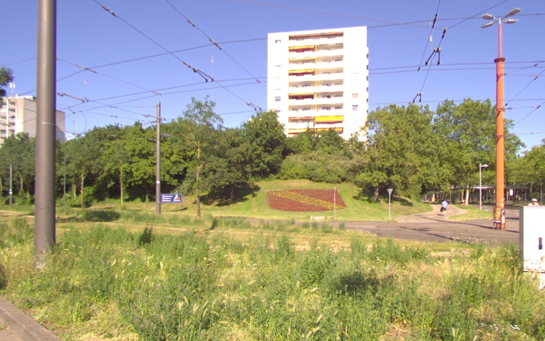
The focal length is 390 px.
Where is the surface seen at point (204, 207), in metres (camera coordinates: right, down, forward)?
(-8.20, 4.46, 48.25)

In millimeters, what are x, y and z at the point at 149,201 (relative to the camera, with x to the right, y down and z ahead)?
(-17474, 4315, 56518)

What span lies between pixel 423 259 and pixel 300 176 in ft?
147

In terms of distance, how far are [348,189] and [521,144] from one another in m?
38.9

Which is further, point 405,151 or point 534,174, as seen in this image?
point 534,174

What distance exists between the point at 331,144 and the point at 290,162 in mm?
10395

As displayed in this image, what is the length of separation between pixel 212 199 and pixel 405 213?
79.0ft

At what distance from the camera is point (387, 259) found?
8.87 meters

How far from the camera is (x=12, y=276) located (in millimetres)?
6402

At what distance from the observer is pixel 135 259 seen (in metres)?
8.62

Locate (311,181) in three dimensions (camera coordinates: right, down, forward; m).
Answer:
(5.45, 1.54, 53.84)

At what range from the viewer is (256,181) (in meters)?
54.4

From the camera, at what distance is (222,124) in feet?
83.5

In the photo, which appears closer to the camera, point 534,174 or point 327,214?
point 327,214

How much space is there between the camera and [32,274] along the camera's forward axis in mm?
6767

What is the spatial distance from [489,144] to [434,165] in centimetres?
957

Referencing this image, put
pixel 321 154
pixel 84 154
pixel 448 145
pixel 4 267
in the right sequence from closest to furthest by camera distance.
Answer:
1. pixel 4 267
2. pixel 84 154
3. pixel 321 154
4. pixel 448 145

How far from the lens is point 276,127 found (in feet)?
180

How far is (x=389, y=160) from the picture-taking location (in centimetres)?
4383

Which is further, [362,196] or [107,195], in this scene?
[107,195]

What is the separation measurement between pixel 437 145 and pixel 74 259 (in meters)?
69.2

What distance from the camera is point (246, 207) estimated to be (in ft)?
151

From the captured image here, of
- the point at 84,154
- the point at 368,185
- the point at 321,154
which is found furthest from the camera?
the point at 321,154
